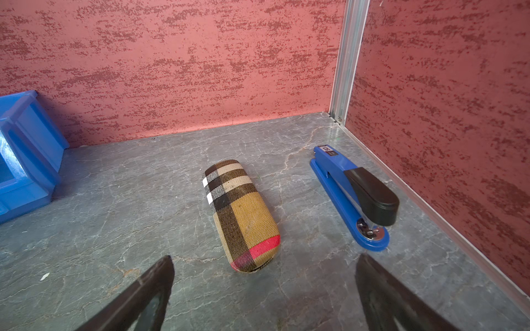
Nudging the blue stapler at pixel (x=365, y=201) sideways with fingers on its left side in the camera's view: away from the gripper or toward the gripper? Away from the gripper.
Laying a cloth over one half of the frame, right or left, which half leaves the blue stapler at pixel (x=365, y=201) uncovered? Left.
